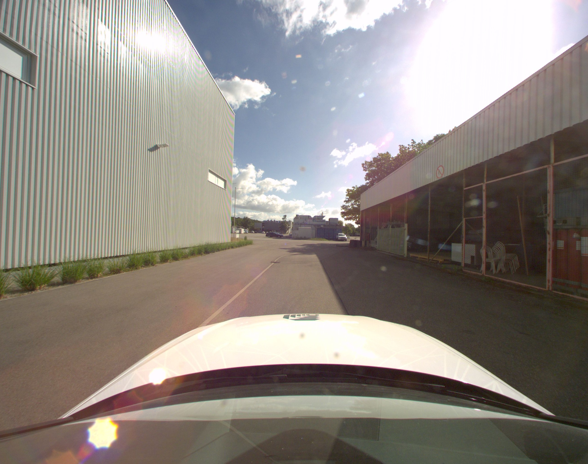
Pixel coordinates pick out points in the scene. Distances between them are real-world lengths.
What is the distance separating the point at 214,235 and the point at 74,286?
15.1 m

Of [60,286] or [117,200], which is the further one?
[117,200]

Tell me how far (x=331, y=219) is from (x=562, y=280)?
5313 centimetres

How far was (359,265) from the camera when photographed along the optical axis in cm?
1036

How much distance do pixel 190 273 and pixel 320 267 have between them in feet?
17.2

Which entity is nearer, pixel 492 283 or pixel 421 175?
pixel 492 283

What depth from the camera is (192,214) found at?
16.2 meters

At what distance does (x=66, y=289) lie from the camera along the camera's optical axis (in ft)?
17.6

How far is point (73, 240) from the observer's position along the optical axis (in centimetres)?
800

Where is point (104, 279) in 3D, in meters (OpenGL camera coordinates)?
(-5.67, -1.41, -6.44)

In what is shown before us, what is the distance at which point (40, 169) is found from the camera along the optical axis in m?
6.99

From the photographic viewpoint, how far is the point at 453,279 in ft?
23.5

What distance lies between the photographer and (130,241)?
1065 centimetres

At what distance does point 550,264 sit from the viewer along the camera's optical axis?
5637mm

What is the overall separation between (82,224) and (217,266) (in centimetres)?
515

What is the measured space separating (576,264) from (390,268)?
5029 mm

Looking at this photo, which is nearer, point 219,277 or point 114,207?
point 219,277

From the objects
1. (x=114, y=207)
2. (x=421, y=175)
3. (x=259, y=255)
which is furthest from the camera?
(x=259, y=255)

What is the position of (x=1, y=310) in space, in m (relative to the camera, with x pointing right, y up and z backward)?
(-5.34, -1.42, -3.96)

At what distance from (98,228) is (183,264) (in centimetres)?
355

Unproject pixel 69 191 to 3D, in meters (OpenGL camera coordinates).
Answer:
(-8.16, 1.40, -7.85)

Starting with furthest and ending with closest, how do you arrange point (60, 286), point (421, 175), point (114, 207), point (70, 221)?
point (421, 175), point (114, 207), point (70, 221), point (60, 286)

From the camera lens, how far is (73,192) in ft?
26.2
